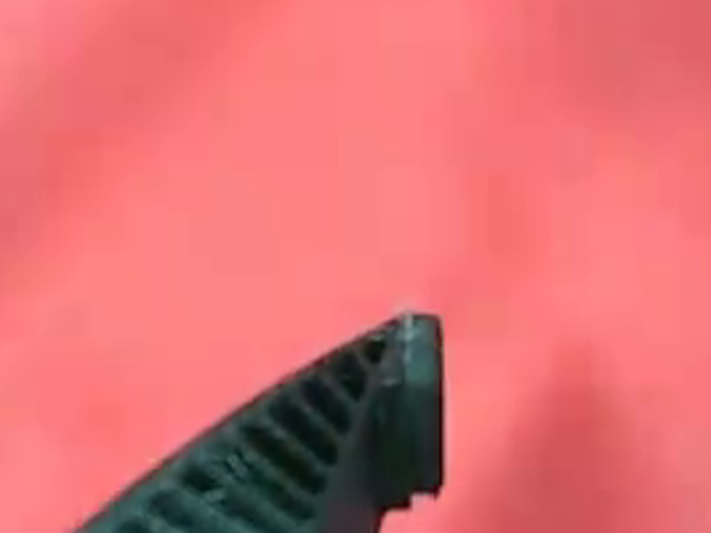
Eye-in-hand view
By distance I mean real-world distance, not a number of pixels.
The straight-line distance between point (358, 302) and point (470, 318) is two centimetres.
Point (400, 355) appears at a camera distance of thirteen centimetres.
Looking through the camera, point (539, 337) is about twenty centimetres away.
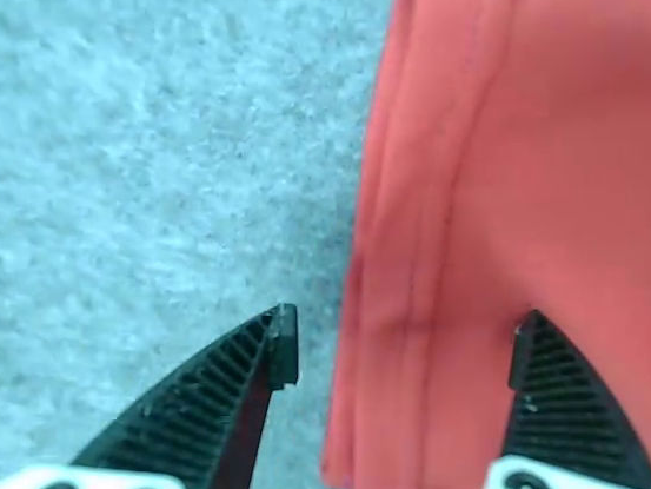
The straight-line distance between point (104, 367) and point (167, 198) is five centimetres.
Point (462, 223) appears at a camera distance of eleven centimetres.
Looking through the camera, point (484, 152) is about eleven centimetres away.
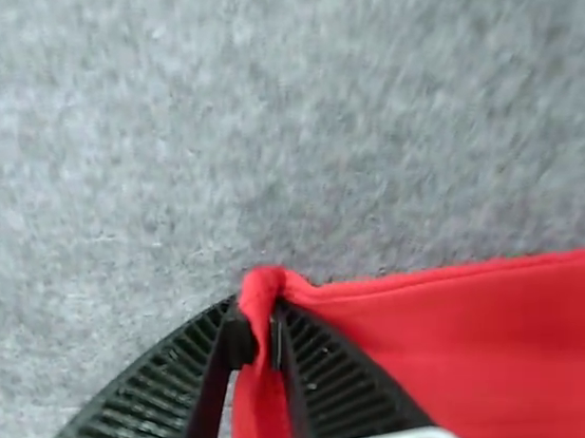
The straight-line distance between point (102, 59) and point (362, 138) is six centimetres.
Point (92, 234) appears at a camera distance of twelve centimetres.
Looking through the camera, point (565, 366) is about eleven centimetres away.
